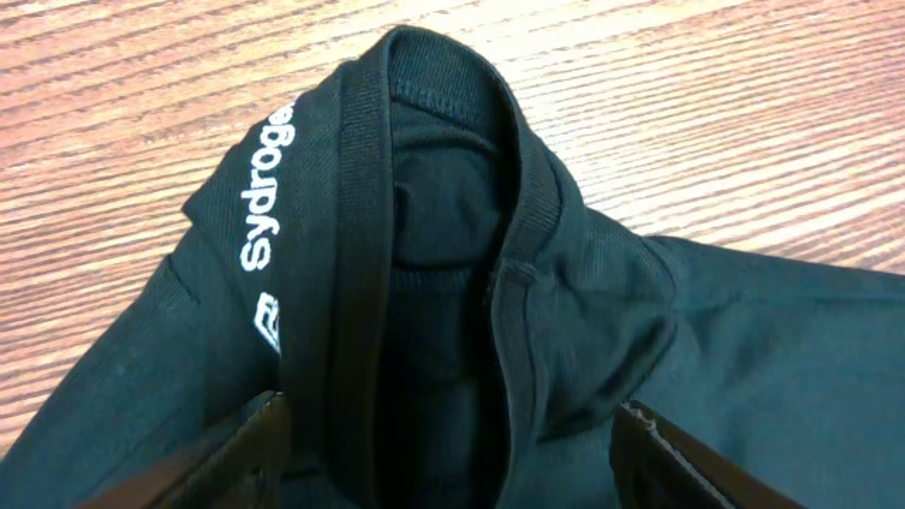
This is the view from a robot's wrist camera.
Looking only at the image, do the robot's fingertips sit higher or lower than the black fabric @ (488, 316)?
lower
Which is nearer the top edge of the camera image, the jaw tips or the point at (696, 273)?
the point at (696, 273)
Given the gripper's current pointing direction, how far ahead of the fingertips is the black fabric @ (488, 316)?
26 millimeters
